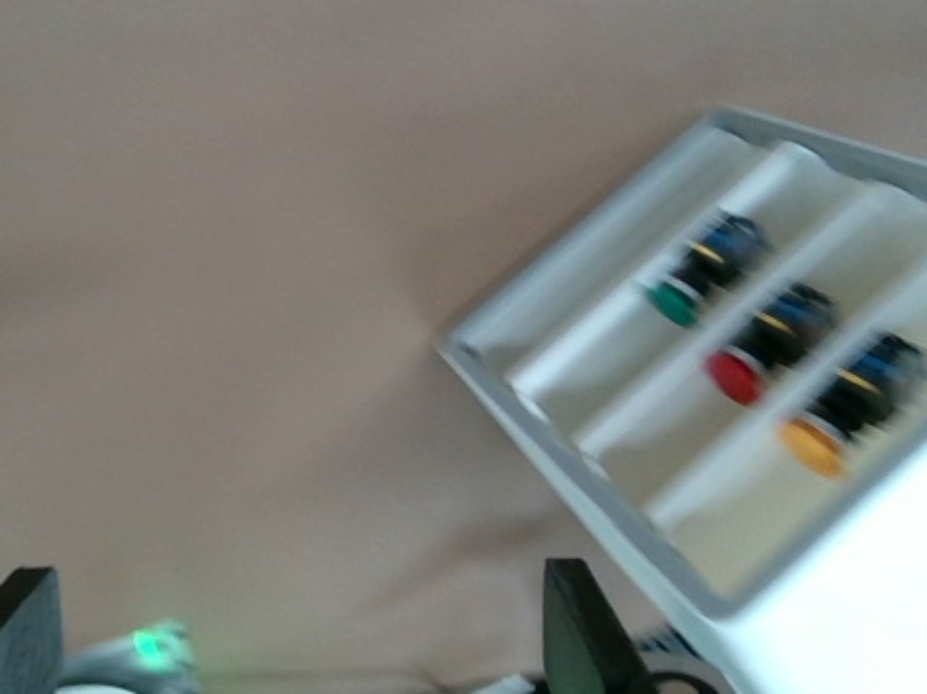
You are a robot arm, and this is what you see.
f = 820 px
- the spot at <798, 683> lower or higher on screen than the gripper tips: lower
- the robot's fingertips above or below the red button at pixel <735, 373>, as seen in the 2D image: below
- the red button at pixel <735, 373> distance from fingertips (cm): 38
